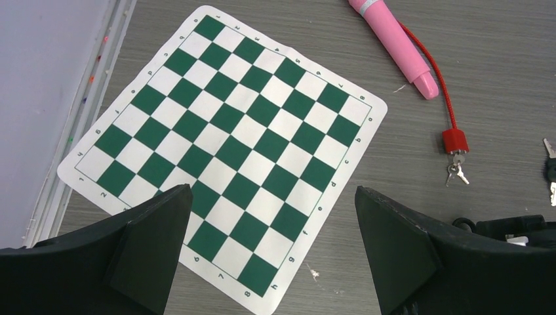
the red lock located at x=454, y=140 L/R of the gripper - right
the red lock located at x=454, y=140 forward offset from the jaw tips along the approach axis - 17.7cm
